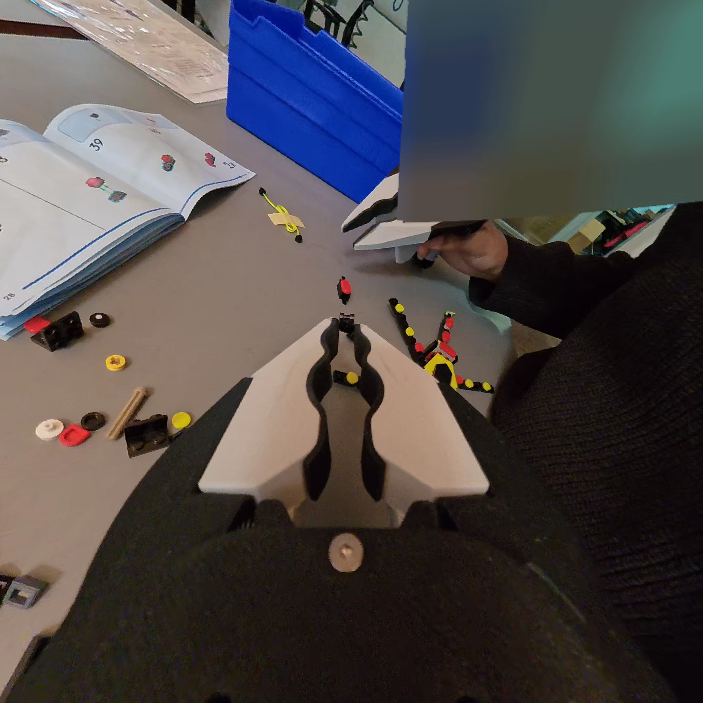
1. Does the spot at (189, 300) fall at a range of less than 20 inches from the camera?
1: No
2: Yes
2
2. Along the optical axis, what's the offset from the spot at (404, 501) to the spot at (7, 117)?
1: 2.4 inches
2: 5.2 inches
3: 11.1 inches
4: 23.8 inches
2
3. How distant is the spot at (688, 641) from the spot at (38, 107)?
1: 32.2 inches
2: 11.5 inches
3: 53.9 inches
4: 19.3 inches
4
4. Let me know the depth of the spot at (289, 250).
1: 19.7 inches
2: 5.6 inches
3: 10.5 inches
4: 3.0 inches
3
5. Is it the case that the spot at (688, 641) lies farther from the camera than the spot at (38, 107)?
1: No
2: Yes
1
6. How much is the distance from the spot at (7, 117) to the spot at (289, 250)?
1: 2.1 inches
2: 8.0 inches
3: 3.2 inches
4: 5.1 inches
2
